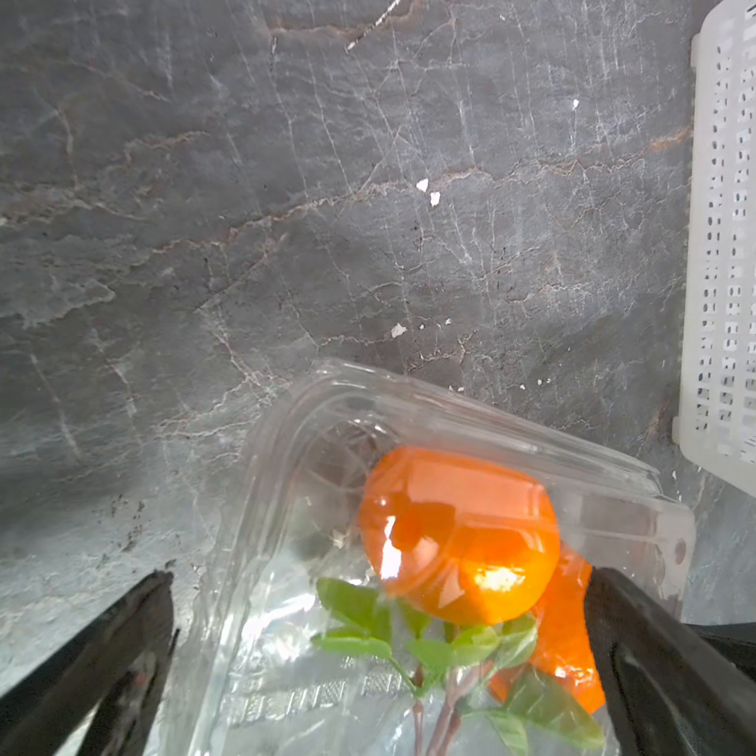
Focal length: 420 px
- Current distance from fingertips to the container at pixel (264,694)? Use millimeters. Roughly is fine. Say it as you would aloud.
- Eighty-two millimetres.
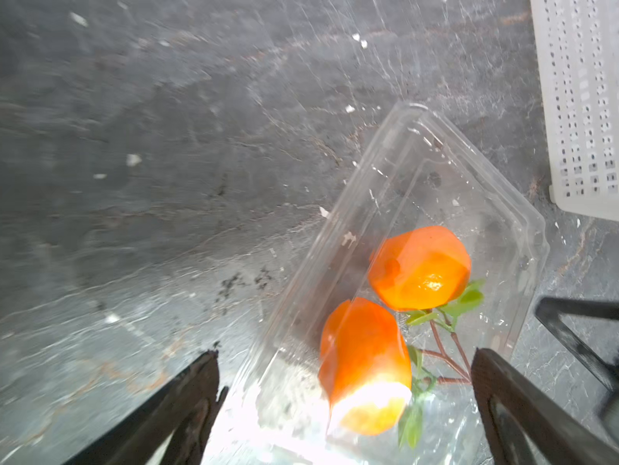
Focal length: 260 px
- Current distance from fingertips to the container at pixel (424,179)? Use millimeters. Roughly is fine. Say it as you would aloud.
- One hundred sixty-four millimetres.
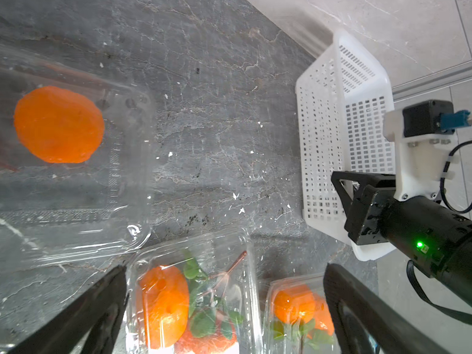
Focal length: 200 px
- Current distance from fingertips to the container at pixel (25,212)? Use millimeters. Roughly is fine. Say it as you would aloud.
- One hundred eighty-eight millimetres.
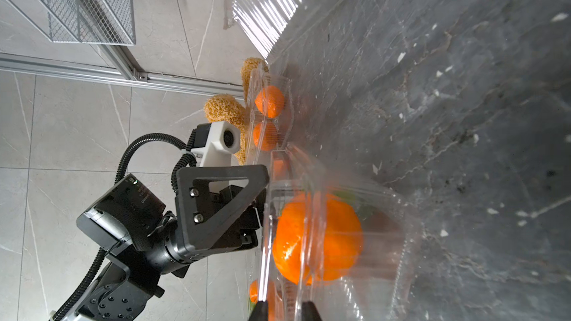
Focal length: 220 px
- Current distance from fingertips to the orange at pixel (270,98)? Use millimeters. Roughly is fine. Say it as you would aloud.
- Three hundred eighty-five millimetres.
